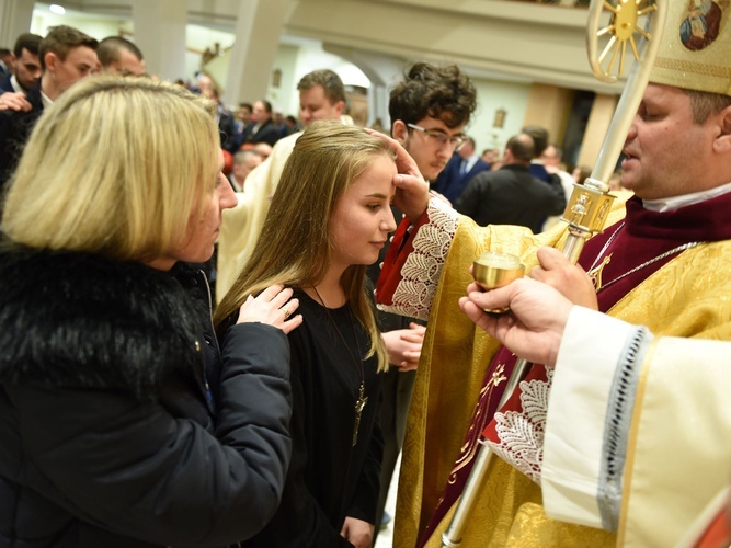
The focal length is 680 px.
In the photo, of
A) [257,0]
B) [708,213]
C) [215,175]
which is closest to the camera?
[215,175]

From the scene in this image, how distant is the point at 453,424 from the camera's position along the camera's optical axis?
79.1 inches

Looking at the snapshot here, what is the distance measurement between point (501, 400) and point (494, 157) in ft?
37.4

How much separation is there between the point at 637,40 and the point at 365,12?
1393 cm

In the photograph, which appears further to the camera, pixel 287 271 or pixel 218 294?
pixel 218 294

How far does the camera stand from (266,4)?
13.3 meters

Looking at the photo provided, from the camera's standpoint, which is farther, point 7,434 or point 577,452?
point 577,452

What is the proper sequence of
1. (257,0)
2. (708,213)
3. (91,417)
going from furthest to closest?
(257,0), (708,213), (91,417)

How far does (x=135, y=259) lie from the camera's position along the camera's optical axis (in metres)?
1.11

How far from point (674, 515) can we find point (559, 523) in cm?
31

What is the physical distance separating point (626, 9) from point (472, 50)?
13.4 m

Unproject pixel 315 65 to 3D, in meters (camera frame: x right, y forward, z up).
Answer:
(-1.45, 19.52, 6.00)

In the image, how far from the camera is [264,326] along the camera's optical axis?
53.2 inches

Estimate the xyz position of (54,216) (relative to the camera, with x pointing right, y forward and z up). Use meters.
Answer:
(-0.47, 1.01, 0.09)

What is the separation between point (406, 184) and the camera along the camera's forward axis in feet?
6.24

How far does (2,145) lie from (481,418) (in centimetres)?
297

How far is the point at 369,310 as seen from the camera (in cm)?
186

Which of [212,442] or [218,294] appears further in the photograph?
[218,294]

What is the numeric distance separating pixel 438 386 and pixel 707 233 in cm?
85

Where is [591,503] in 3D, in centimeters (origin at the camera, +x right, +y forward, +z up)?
(41, 124, -42)

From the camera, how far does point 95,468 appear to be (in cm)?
99

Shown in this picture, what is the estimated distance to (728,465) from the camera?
45.1 inches

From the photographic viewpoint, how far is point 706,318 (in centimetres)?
136
